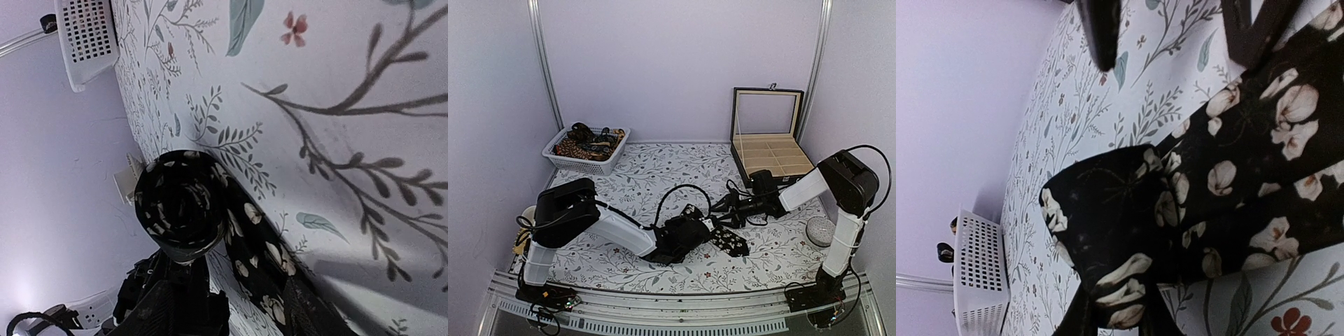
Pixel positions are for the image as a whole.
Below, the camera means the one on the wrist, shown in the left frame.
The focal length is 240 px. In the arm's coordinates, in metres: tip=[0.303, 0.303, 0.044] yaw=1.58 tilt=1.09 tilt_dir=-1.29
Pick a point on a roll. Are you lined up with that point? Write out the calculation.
Roll: pixel (181, 203)
Going straight down, the gripper lands at: (278, 260)
Offset right in the picture ≈ -0.069 m
Offset up in the picture ≈ -0.012 m, ignoring height (the point only appears above the landing spot because of the viewpoint)
Picture right, in the arm's axes = (cos(yaw), sin(yaw)) = (cos(1.58), sin(1.58)) = (-0.009, 1.000)
Picture up, in the arm's axes = (-sin(yaw), cos(yaw)) = (-1.000, -0.009)
Move = offset right * picture right + offset up * picture up = -0.069 * (-0.009, 1.000) + (-0.012) * (-1.000, -0.009) = (0.013, -0.069) m
Goal = tip + move = (0.303, 0.303) + (0.013, -0.069) = (0.316, 0.234) m
Length of the move = sqrt(0.013^2 + (-0.069)^2) = 0.070 m
Lined up (within 0.02 m)? 0.070 >= 0.02, so no
